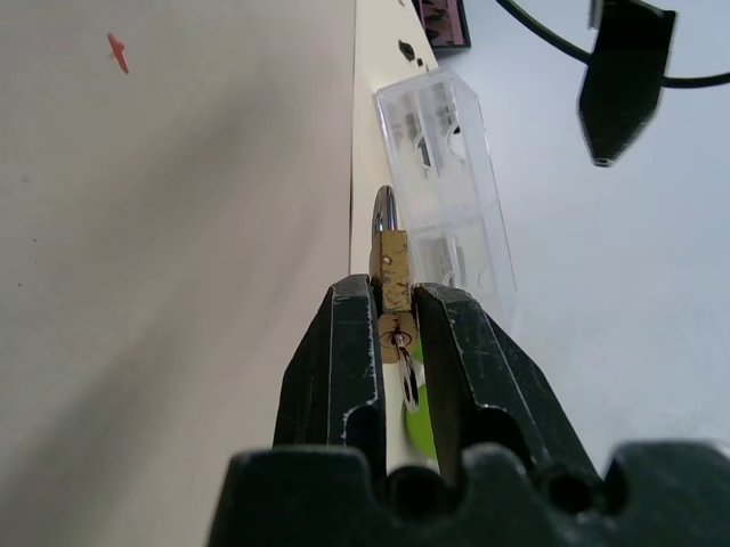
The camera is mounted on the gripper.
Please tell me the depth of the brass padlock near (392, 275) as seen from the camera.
4.0 in
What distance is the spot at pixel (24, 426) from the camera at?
4.7 in
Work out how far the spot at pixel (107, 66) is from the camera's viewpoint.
6.4 in
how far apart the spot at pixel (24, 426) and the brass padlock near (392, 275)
4.3 in
